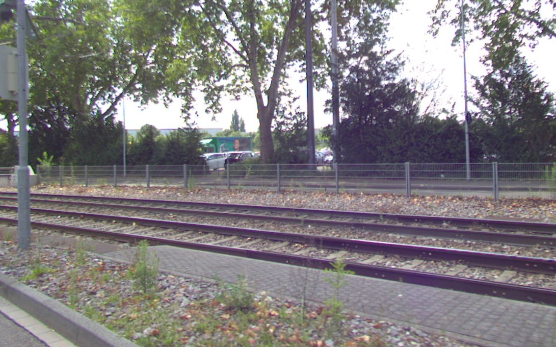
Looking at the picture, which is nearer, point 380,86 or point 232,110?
point 380,86

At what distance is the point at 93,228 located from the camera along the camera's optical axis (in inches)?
516

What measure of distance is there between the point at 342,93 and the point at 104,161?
999 inches

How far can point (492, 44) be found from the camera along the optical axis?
24376mm

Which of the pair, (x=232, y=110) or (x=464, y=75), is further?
(x=232, y=110)

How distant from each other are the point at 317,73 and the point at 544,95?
59.9 ft

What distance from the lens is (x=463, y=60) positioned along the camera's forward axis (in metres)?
23.1

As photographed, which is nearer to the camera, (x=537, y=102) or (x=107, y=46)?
(x=537, y=102)

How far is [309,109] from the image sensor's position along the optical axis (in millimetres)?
29413

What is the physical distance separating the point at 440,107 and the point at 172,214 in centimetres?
1550

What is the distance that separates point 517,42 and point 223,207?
1471 cm

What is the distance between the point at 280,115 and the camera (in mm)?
29794

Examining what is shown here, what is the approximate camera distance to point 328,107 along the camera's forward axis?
28.1 metres

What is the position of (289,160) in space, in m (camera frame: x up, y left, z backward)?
(0.80, -0.77, -29.93)

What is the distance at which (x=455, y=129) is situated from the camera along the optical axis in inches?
922

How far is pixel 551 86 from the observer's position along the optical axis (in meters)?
22.4

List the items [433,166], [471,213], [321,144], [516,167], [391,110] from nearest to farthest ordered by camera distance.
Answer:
[471,213]
[516,167]
[433,166]
[391,110]
[321,144]

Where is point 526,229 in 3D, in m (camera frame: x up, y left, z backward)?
(-1.06, -4.83, -9.21)

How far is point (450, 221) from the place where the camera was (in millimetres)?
10411

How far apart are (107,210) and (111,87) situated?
86.4 ft

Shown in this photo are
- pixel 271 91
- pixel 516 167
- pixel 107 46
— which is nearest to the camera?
pixel 516 167

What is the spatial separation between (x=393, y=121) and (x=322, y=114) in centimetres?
458

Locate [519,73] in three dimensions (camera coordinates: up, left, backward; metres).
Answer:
(4.50, -11.26, -21.66)
